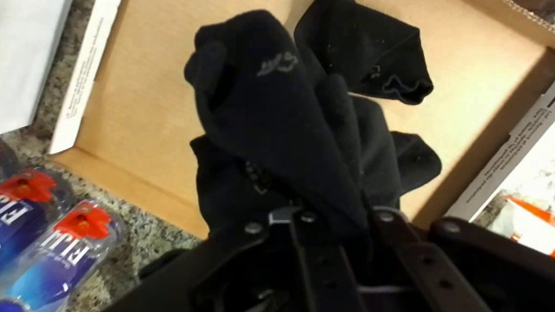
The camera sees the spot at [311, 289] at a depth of 86 mm.
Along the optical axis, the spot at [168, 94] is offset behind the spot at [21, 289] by 78 mm.
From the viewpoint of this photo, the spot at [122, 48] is 391 mm away.
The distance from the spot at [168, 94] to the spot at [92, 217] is 155 mm.
